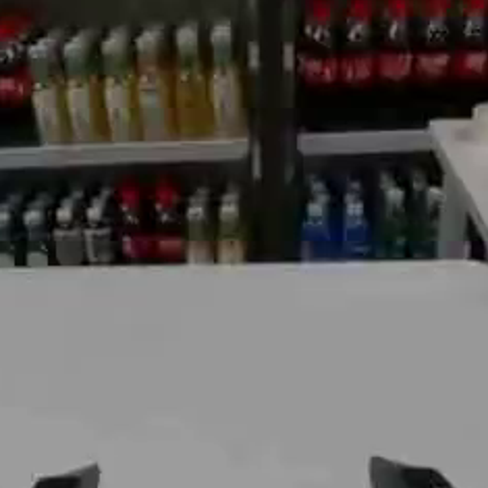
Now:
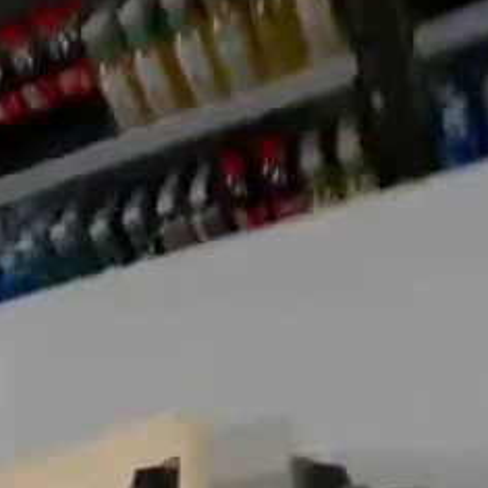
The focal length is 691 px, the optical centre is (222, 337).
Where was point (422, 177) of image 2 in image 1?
[279, 251]
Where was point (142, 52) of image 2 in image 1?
[76, 83]
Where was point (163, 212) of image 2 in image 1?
[61, 220]
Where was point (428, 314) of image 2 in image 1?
[202, 350]
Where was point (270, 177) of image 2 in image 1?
[160, 216]
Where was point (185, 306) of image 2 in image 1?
[55, 307]
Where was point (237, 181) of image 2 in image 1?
[131, 211]
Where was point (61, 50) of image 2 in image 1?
[5, 58]
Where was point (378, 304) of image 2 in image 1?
[177, 337]
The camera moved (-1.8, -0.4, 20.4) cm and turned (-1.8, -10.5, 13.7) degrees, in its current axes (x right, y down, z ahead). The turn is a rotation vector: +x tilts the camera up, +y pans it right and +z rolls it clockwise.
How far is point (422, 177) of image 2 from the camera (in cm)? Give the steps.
Same point in image 1: (279, 251)
Lens distortion: small
With the camera's turn undone = (279, 251) rotated by (1.8, 10.5, -13.7) degrees = (383, 199)
Disparity in x = 383 - 422 = -39 px
Pixels from centre = 383 - 222 = 161 px
Depth = (focal length * move right - pixels from centre * move ahead) / disparity = (691 * (-1.8) - 161 * 20.4) / (-39) = (-1243.8 - 3284.4) / (-39) = -4528.2 / (-39) = 116.1 cm
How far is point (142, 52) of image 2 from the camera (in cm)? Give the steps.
Same point in image 1: (76, 83)
Lens distortion: small
With the camera's turn undone = (76, 83) rotated by (1.8, 10.5, -13.7) degrees = (146, 92)
Disparity in y = 92 - 52 = 40 px
Pixels from centre = 92 - 337 = -245 px
Depth = (focal length * move down - pixels from centre * move ahead) / disparity = (691 * (-0.4) - (-245) * 20.4) / 40 = (-276.4 - (-4998)) / 40 = 4721.6 / 40 = 118.0 cm
